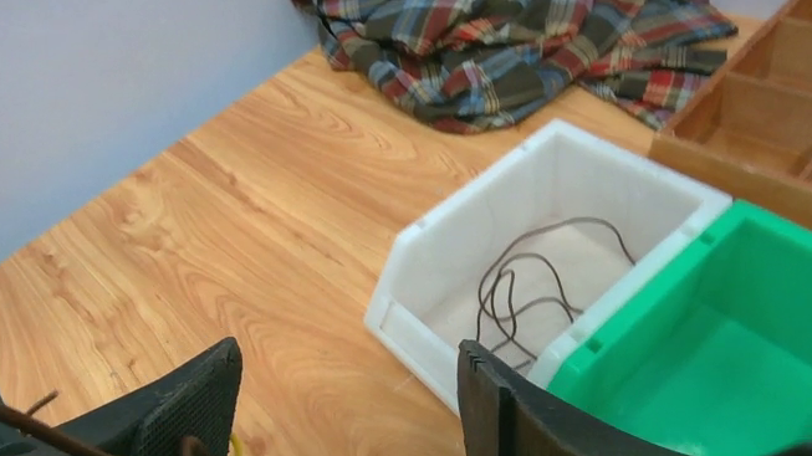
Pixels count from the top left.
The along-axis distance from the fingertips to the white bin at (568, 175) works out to 0.208 meters.
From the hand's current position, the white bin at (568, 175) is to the right.
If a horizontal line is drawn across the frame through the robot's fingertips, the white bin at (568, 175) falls above it.
